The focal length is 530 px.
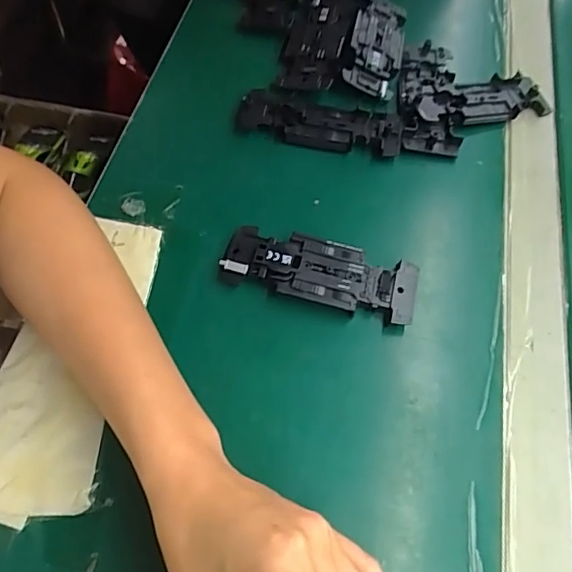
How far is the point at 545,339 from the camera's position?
345 millimetres

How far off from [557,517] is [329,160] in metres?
0.279

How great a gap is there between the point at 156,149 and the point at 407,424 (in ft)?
0.888

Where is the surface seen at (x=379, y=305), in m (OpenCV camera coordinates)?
(0.061, 0.012, 0.343)

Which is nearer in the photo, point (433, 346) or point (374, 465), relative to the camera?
point (374, 465)

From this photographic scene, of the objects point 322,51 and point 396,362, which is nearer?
point 396,362

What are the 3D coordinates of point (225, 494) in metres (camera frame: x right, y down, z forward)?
(-0.027, 0.092, 0.233)

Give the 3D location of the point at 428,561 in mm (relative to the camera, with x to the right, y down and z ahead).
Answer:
(76, 146, 280)

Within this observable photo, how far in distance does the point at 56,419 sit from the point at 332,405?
15.9cm

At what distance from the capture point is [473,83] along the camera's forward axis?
44.5 cm

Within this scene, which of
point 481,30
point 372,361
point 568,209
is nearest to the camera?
point 372,361

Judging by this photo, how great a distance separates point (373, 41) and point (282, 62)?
0.258 ft

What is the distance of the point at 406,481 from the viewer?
298 millimetres

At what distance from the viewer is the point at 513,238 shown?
0.380 meters

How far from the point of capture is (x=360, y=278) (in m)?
0.346

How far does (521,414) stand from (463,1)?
0.425 meters

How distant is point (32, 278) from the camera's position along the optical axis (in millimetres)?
281

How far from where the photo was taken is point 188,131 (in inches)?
16.12

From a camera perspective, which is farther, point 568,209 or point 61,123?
point 61,123

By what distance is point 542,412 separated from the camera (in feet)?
1.045

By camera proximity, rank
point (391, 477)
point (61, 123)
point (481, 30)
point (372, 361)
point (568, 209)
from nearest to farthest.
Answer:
point (391, 477) < point (372, 361) < point (568, 209) < point (481, 30) < point (61, 123)

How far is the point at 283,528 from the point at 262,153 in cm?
28.2

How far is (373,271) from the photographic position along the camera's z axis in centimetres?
34.9
